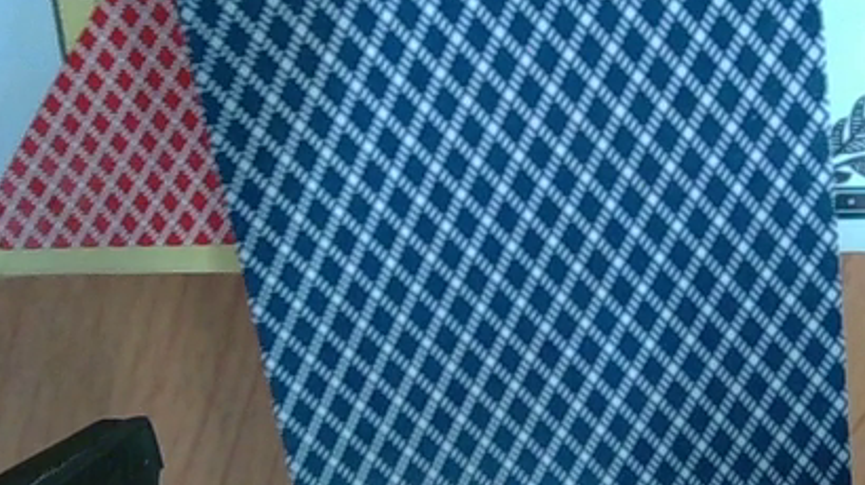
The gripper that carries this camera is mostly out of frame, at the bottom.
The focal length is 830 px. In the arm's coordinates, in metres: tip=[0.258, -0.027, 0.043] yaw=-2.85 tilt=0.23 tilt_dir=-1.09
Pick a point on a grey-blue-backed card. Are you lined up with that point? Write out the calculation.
Grey-blue-backed card: at (505, 17)
Going straight down, the gripper lands at: (542, 471)
Error right in the picture ≈ -0.003 m
Error up in the picture ≈ 0.052 m
Picture right, in the arm's axes = (cos(yaw), sin(yaw)) = (cos(-2.85), sin(-2.85)) = (-0.958, -0.287)
Picture up, in the arm's axes = (-sin(yaw), cos(yaw)) = (0.287, -0.958)
Move = error right × picture right + error up × picture up = -0.003 × (-0.958, -0.287) + 0.052 × (0.287, -0.958) = (0.018, -0.049) m
Goal = tip + move = (0.258, -0.027) + (0.018, -0.049) = (0.276, -0.076) m
Length of the move = √(0.018² + (-0.049)²) = 0.052 m
Lined up (within 0.02 m)? 0.052 ≥ 0.02, so no
